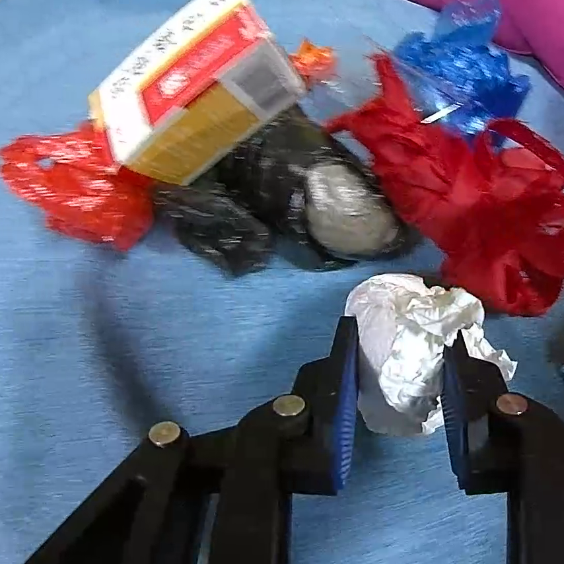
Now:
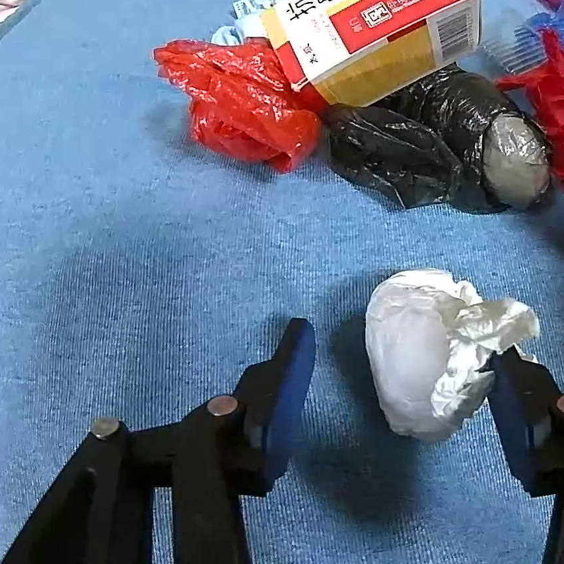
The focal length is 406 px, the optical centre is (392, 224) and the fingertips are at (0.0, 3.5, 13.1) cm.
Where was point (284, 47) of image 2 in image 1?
[105, 129]
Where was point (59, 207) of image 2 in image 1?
out of view
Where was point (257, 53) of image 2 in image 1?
[83, 139]
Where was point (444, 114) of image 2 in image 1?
[265, 172]
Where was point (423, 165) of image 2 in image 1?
[233, 234]
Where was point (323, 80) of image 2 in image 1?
[135, 159]
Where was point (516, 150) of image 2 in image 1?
[333, 203]
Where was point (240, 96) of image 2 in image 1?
[68, 185]
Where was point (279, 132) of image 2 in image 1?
[92, 219]
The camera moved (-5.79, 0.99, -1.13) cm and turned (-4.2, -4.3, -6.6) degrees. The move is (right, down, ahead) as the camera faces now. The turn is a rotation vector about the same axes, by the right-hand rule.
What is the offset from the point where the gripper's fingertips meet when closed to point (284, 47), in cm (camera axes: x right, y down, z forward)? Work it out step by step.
Same point in image 1: (105, 129)
Lens distortion: too large to triangulate
Depth ~ 14.6 cm
Right of the camera ~ -4.3 cm
Down from the camera ~ -7.0 cm
From the fingertips = (right, down, depth) - fingertips = (-4.3, -7.0, 14.6) - (0.0, 3.5, 13.1) = (-4.3, -10.5, 1.5) cm
Between the fingers? no
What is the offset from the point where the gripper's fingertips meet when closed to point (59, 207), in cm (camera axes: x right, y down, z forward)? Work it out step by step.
Same point in image 1: out of view, so can't triangulate
Depth ~ 14.0 cm
Right of the camera ~ -15.3 cm
Down from the camera ~ -0.8 cm
From the fingertips = (right, down, depth) - fingertips = (-15.3, -0.8, 14.0) - (0.0, 3.5, 13.1) = (-15.3, -4.3, 0.9) cm
Between the fingers? no
